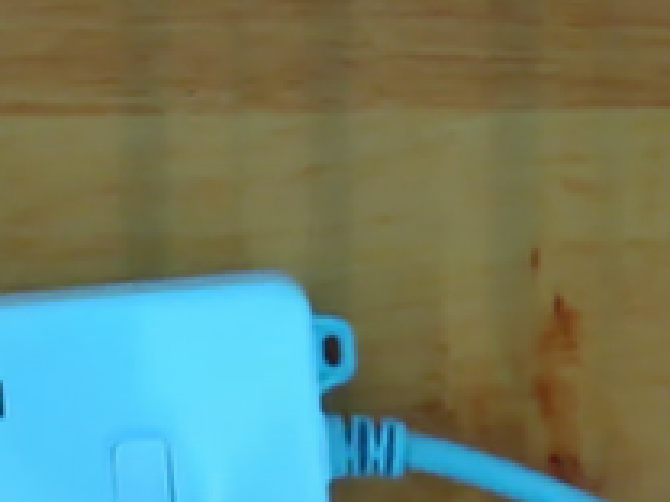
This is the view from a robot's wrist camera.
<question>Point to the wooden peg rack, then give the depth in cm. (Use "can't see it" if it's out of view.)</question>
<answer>can't see it</answer>
